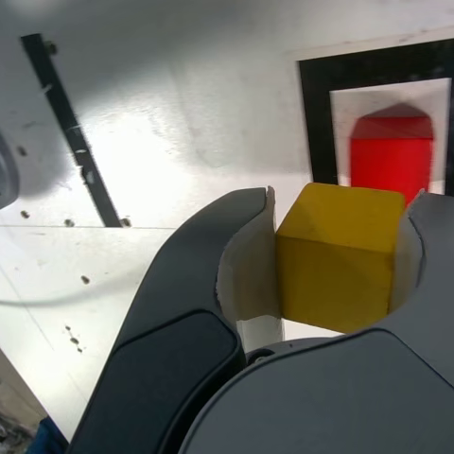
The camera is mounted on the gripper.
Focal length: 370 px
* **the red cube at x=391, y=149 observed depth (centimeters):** 18
